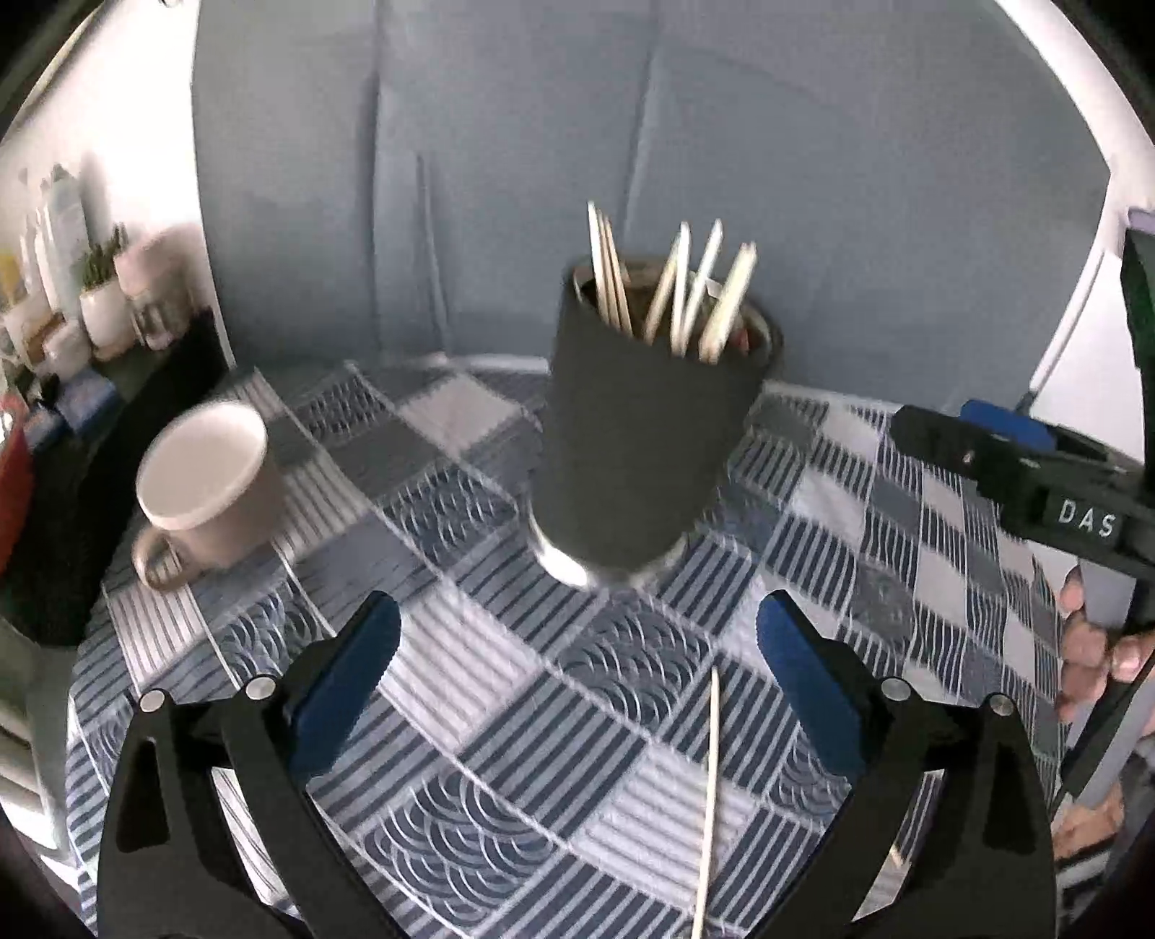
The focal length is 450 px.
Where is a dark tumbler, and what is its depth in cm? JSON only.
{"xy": [636, 448], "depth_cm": 19.6}
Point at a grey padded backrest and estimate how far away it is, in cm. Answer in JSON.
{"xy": [650, 180], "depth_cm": 28.9}
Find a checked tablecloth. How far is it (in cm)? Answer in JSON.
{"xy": [504, 685], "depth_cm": 21.6}
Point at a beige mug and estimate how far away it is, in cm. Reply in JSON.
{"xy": [206, 492], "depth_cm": 21.8}
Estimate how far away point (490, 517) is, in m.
0.292
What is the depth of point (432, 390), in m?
0.371
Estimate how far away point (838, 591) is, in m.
0.288
